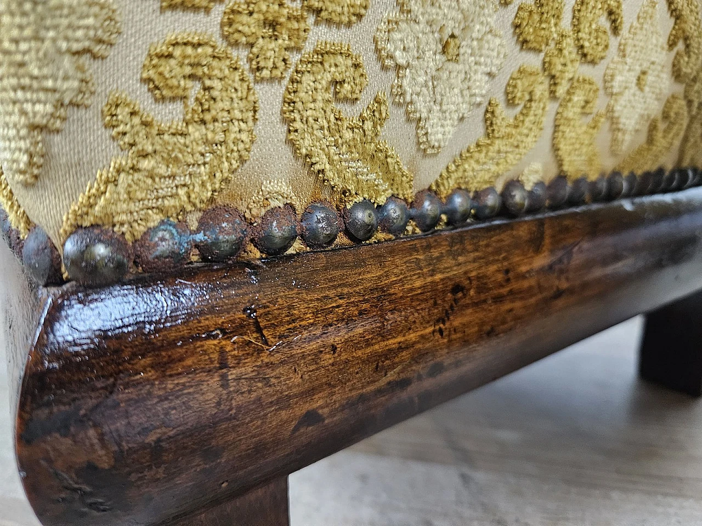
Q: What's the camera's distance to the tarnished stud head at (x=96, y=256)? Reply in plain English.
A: Looks like 125 millimetres.
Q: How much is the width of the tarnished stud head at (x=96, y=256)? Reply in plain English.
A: Somewhere near 11 millimetres.
